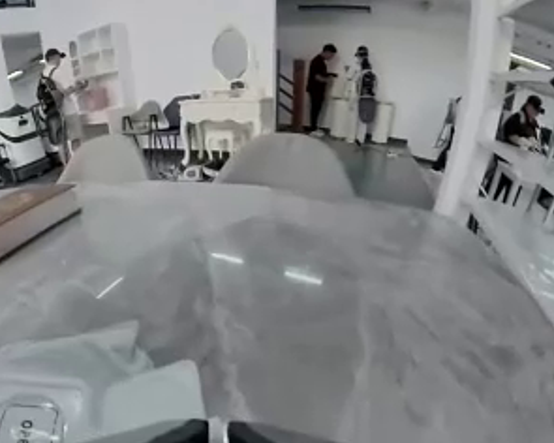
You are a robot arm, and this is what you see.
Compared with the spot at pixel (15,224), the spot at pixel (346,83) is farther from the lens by 16.5 ft.
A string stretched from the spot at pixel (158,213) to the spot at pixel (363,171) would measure 11.7 ft.
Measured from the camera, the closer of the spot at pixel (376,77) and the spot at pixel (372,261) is the spot at pixel (372,261).
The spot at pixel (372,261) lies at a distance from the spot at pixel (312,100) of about 18.6 ft.
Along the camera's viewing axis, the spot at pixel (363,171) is 12.1 ft out.
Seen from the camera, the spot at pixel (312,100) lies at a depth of 17.9 ft.
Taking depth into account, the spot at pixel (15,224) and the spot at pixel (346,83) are 19.4 ft apart.
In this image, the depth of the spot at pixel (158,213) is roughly 1.4 ft.
